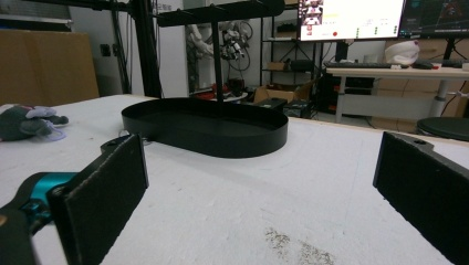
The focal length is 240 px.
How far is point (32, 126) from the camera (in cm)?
36.2
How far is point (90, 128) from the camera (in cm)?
42.6
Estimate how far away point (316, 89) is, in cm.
276.6
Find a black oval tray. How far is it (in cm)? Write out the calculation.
Pixel: (227, 129)
Opposite edges: (123, 118), (286, 137)
Size in pixels = √((286 - 123)² + (137 - 118)²) = 164 px
Actual size ≈ 25.3 cm
Distance = focal length × actual size / size in pixels = 240 × 25.3 / 164 = 37.0 cm
